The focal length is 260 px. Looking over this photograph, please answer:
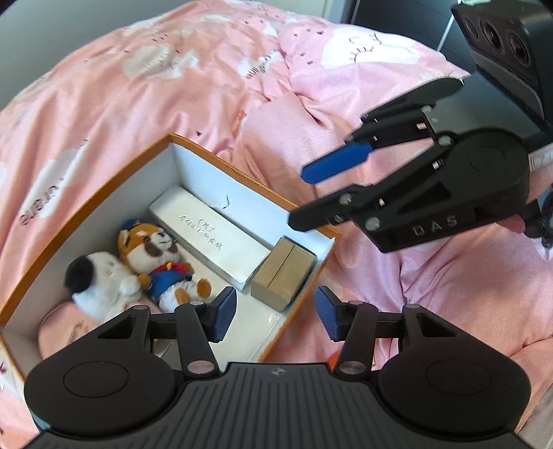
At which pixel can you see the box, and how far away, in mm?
[242,174], 239 mm

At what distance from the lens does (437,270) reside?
0.866 feet

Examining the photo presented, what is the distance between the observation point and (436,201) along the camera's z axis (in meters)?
0.097

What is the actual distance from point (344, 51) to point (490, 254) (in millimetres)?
386

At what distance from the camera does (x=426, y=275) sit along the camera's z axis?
0.268 m

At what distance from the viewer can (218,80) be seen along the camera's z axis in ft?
1.592

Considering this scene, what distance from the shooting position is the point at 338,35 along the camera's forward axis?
36.9 cm

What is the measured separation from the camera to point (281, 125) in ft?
1.021

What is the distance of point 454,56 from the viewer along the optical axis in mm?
1128

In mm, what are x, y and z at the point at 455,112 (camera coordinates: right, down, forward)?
(92, -61, 100)

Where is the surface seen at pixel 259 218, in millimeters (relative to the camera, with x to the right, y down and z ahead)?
(-20, -12, 278)

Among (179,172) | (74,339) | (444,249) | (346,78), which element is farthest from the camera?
(346,78)

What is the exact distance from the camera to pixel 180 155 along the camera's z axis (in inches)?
10.81

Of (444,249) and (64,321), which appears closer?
(64,321)

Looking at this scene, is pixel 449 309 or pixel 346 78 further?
pixel 346 78

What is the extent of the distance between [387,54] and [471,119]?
1.108 ft

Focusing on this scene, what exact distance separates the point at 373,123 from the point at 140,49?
0.574 meters

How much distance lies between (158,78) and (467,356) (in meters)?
0.567
